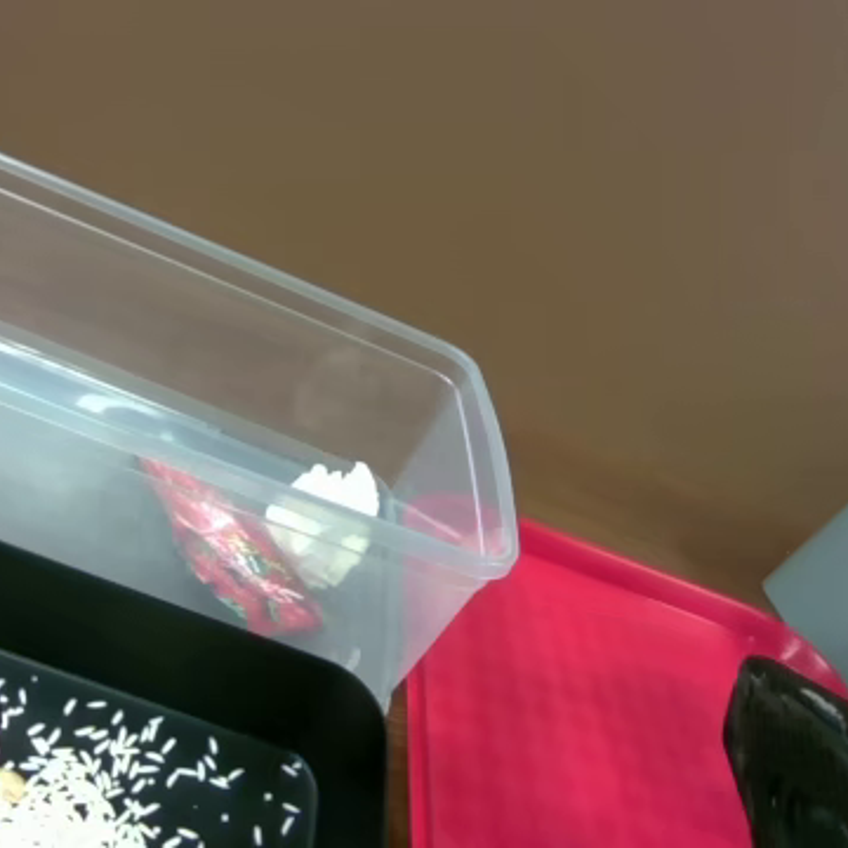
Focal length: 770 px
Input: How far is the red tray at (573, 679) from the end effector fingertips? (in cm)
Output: ~32.7 cm.
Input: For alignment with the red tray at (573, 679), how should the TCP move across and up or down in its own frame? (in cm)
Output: Right by 10.8 cm, down by 21.5 cm.
